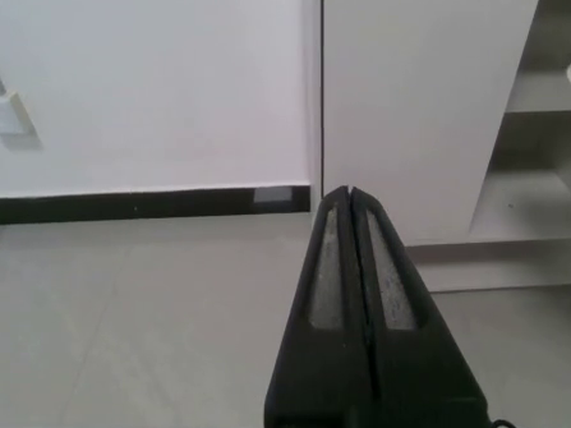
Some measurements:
So how much further back is the spot at pixel x=113, y=256 than the spot at pixel x=456, y=105, then?
(A) 320 millimeters (B) 528 millimeters
(A) 320 millimeters
How far does the spot at pixel x=176, y=234 lie from the point of view of this shot?
(A) 1276 millimeters (B) 825 millimeters (C) 533 millimeters
(B) 825 millimeters
Is the spot at pixel x=540, y=145 out past 400 millimeters from the camera?
(A) No (B) Yes
(B) Yes
From where the camera sits, does the spot at pixel x=349, y=141 lie nearer than the spot at pixel x=9, y=366?
(A) Yes (B) No
(A) Yes
